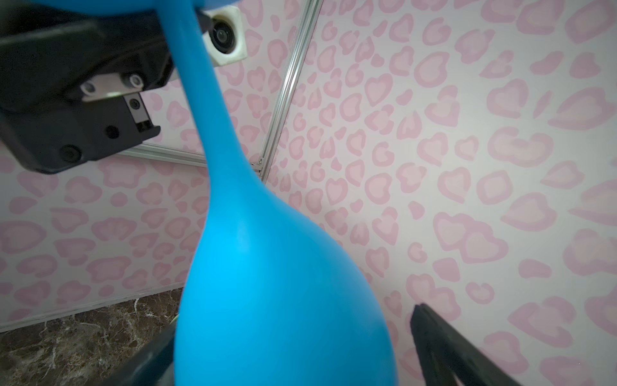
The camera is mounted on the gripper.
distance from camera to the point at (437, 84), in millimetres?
462 millimetres.

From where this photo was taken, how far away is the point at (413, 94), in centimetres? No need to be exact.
49 centimetres.

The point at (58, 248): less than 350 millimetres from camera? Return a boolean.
False

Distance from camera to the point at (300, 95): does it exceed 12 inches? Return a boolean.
True

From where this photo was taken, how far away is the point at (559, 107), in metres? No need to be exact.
0.35 metres.

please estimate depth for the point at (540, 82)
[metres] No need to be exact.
0.36 metres.

